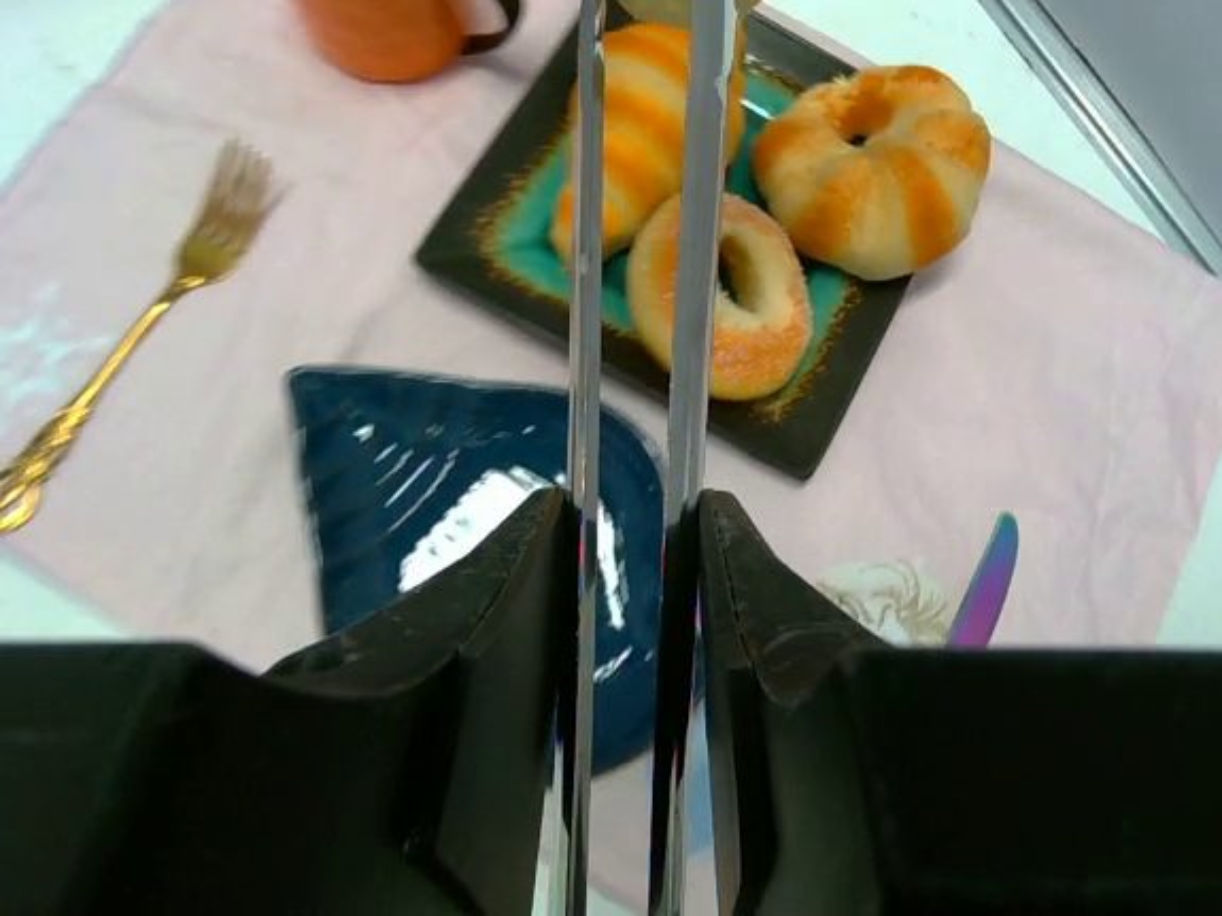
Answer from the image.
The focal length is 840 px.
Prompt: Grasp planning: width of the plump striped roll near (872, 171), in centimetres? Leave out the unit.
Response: 10.1

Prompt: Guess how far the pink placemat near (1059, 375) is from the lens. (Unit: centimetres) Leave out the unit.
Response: 42.4

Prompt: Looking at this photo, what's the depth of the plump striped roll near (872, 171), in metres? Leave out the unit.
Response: 0.370

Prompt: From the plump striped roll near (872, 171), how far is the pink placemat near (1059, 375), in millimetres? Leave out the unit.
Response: 150

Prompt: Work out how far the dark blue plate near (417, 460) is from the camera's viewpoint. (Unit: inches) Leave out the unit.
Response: 13.9

